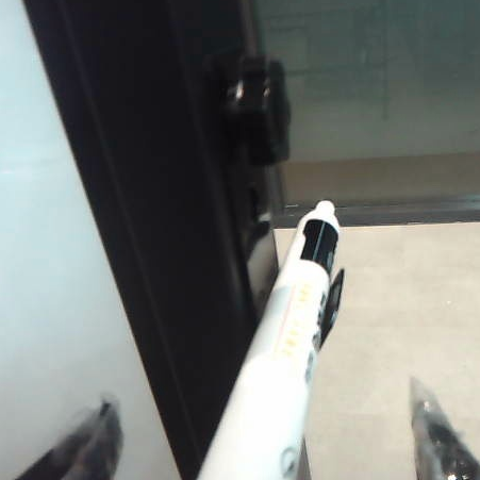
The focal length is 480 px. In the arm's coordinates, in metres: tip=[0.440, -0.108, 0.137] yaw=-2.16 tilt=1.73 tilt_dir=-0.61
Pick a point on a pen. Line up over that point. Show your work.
Pen: at (288, 364)
Where the gripper would land: (265, 411)
Gap right in the picture ≈ 0.006 m
Gap up in the picture ≈ 0.004 m
Picture right, in the arm's axes = (cos(yaw), sin(yaw)) = (cos(-2.16), sin(-2.16)) = (-0.556, -0.831)
Picture up, in the arm's axes = (-sin(yaw), cos(yaw)) = (0.831, -0.556)
Move = gap right * picture right + gap up * picture up = 0.006 * (-0.556, -0.831) + 0.004 * (0.831, -0.556) = (0.000, -0.007) m
Target = tip + move = (0.440, -0.108) + (0.000, -0.007) = (0.440, -0.115) m
Length of the move = sqrt(0.000^2 + (-0.007)^2) = 0.007 m
Lined up to begin with (within 0.02 m)? 0.007 < 0.02, so yes
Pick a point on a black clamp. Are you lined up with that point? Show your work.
Black clamp: at (252, 101)
Where the gripper would land: (265, 411)
Gap right in the picture ≈ 0.002 m
Gap up in the picture ≈ 0.020 m
Picture right, in the arm's axes = (cos(yaw), sin(yaw)) = (cos(-2.16), sin(-2.16)) = (-0.556, -0.831)
Picture up, in the arm's axes = (-sin(yaw), cos(yaw)) = (0.831, -0.556)
Move = gap right * picture right + gap up * picture up = 0.002 * (-0.556, -0.831) + 0.020 * (0.831, -0.556) = (0.016, -0.013) m
Target = tip + move = (0.440, -0.108) + (0.016, -0.013) = (0.456, -0.121) m
Length of the move = sqrt(0.016^2 + (-0.013)^2) = 0.021 m
Lined up (within 0.02 m)? 0.021 >= 0.02, so no
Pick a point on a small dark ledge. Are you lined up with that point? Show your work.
Small dark ledge: at (333, 302)
Where the gripper would land: (265, 411)
Gap right in the picture ≈ 0.015 m
Gap up in the picture ≈ 0.032 m
Picture right, in the arm's axes = (cos(yaw), sin(yaw)) = (cos(-2.16), sin(-2.16)) = (-0.556, -0.831)
Picture up, in the arm's axes = (-sin(yaw), cos(yaw)) = (0.831, -0.556)
Move = gap right * picture right + gap up * picture up = 0.015 * (-0.556, -0.831) + 0.032 * (0.831, -0.556) = (0.018, -0.030) m
Target = tip + move = (0.440, -0.108) + (0.018, -0.030) = (0.458, -0.138) m
Length of the move = sqrt(0.018^2 + (-0.030)^2) = 0.035 m
Lined up (within 0.02 m)? 0.035 >= 0.02, so no
